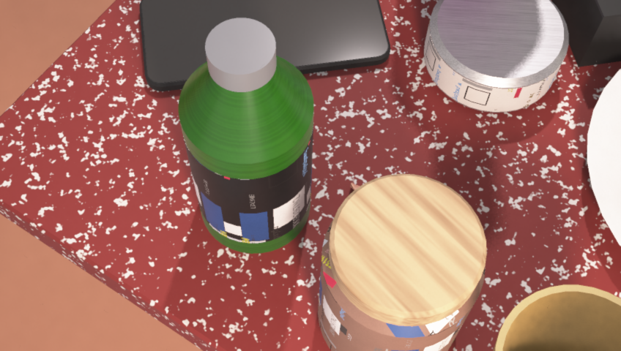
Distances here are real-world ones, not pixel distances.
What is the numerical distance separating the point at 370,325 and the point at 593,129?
208mm

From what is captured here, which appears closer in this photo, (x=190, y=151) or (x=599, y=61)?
(x=190, y=151)

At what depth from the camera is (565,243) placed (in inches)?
18.74

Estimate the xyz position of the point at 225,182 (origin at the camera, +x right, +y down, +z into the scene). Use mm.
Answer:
(-41, 3, 397)

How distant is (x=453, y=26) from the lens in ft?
1.656

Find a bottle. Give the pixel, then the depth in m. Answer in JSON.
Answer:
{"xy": [249, 139], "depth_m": 0.372}

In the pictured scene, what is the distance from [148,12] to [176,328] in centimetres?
20.8

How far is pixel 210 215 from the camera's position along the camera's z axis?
446 mm

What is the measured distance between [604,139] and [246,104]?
0.780 feet

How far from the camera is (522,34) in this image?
503mm

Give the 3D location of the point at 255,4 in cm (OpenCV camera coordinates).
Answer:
(-3.6, -11.3, 54.5)

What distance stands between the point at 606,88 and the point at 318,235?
0.197m

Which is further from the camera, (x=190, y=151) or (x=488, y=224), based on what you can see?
(x=488, y=224)

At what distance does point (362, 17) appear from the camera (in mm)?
541

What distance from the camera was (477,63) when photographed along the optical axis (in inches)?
19.36

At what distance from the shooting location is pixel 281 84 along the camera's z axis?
371mm

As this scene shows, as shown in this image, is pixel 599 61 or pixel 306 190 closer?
pixel 306 190

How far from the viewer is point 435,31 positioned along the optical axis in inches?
19.87
